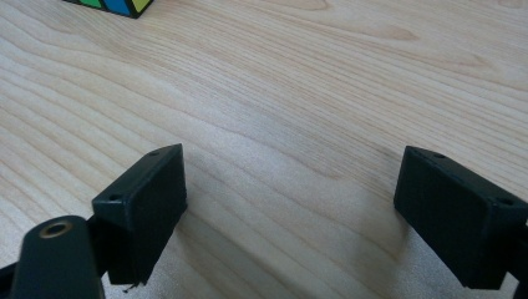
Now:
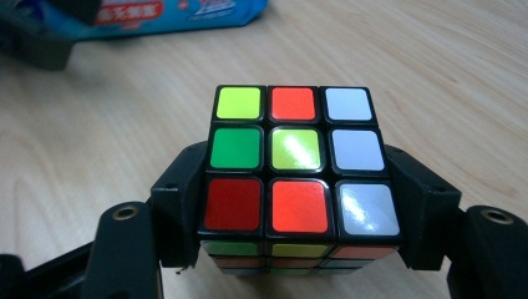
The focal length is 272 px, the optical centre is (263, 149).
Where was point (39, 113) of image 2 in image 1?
out of view
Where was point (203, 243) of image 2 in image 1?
on the gripper
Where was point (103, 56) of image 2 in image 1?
out of view
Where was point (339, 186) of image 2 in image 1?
out of view
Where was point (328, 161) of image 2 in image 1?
out of view
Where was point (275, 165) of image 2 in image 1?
out of view
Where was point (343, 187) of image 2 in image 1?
out of view
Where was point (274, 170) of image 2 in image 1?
out of view
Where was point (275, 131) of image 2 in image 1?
out of view
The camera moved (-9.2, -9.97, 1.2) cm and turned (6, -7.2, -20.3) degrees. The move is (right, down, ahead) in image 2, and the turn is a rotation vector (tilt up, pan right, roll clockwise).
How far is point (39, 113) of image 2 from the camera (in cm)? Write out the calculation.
Same point in image 1: out of view, so can't triangulate
Estimated depth ≈ 16.6 cm
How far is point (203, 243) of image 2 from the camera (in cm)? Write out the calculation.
Same point in image 1: it moves with the camera, so can't triangulate
Estimated depth ≈ 7.2 cm
